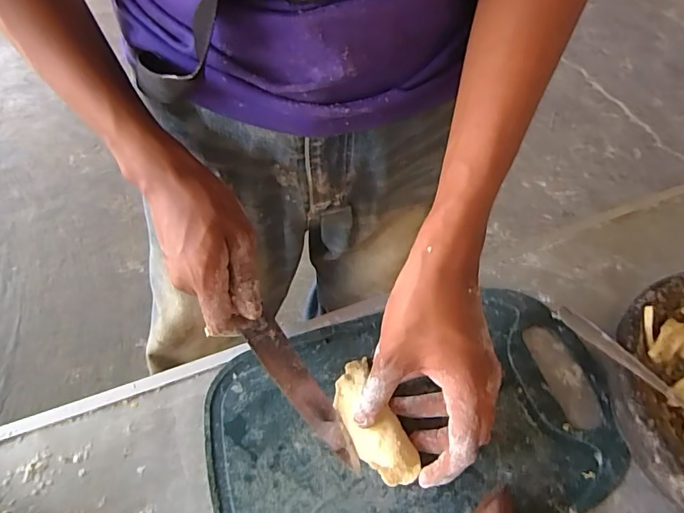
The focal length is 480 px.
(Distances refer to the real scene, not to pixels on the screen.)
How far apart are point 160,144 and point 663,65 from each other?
217.5cm

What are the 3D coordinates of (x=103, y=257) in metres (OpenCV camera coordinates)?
(-0.636, 0.003, 1.271)

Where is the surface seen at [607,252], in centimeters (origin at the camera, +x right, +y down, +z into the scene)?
(25.1, -0.4, 44.9)

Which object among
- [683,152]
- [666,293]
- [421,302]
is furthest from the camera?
[683,152]

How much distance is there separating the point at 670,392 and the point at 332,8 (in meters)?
0.335

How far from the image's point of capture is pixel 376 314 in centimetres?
40.8

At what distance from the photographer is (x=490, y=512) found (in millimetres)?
296

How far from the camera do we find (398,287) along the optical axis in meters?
0.307

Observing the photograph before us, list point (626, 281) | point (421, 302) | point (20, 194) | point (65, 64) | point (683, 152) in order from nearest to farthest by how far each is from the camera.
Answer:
point (421, 302) → point (65, 64) → point (626, 281) → point (20, 194) → point (683, 152)

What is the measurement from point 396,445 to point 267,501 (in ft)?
0.313

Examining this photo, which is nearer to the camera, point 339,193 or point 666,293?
point 666,293

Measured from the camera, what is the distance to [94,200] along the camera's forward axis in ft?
4.530

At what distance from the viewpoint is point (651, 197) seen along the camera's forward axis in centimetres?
49.3

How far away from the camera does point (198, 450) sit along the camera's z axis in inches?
13.51

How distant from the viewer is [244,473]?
1.092ft

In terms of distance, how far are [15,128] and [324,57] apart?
1634mm

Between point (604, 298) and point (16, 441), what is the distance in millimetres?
480

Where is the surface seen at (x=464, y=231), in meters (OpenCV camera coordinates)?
(0.075, -0.016, 0.294)

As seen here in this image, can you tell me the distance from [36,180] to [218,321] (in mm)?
1385

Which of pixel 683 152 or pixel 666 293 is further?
pixel 683 152

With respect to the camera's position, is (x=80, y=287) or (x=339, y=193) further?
(x=80, y=287)

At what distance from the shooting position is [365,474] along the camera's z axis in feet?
1.096

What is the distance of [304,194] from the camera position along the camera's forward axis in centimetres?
42.8
